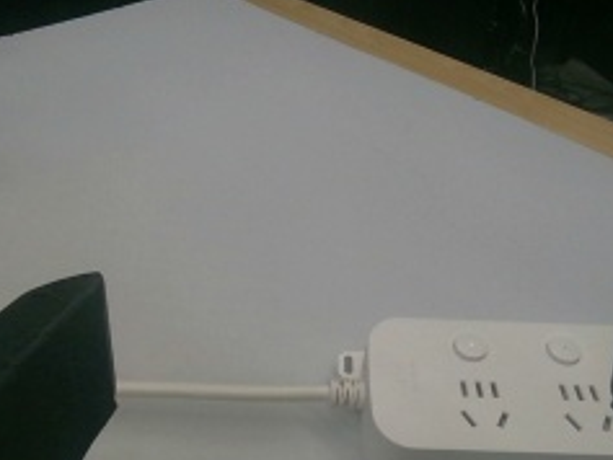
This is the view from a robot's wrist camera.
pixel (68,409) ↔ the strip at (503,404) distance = 19.2 cm.
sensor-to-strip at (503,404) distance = 22.4 cm.
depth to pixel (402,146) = 43.7 cm.
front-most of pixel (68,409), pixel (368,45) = Pixel (68,409).
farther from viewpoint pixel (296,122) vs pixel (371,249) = Pixel (296,122).
